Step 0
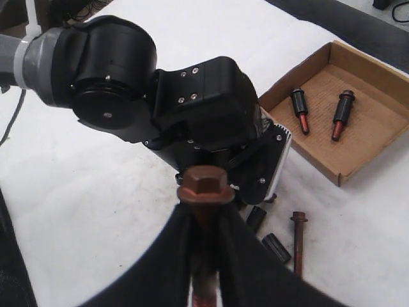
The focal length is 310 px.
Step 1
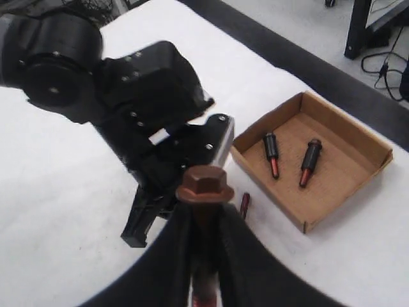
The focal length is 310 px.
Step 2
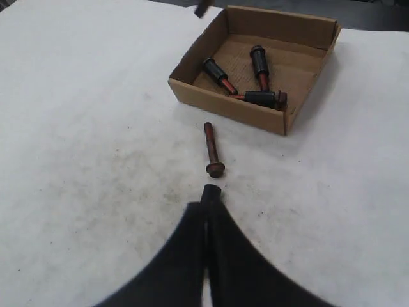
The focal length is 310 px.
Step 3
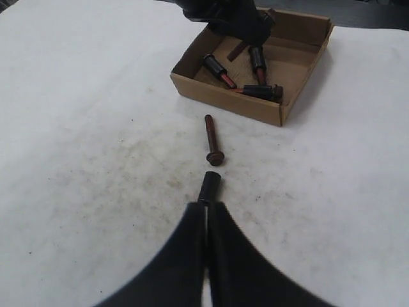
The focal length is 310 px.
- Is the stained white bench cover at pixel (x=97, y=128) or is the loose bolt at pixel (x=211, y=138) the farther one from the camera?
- The stained white bench cover
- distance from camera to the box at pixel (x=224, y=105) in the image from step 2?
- Roughly 35.9 centimetres
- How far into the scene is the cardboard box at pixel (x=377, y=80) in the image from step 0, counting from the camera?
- Roughly 43.4 centimetres
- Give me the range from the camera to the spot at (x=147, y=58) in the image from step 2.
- Roughly 47.7 centimetres
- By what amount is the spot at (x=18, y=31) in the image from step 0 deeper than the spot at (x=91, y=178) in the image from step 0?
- Roughly 129.5 centimetres
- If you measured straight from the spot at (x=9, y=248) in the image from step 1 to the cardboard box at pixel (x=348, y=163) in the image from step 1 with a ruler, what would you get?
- Roughly 52.7 centimetres
